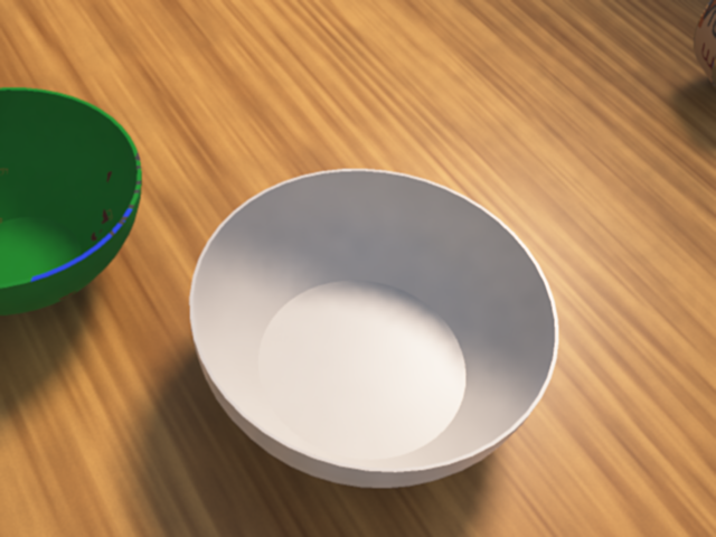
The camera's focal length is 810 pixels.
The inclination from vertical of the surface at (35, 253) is 90 deg.
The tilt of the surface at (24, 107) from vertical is 13 deg.
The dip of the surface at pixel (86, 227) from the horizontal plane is 43 deg.
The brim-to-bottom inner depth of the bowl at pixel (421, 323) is 4.3 cm.
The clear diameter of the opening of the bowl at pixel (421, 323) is 13.0 cm.
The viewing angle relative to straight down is 39 deg.
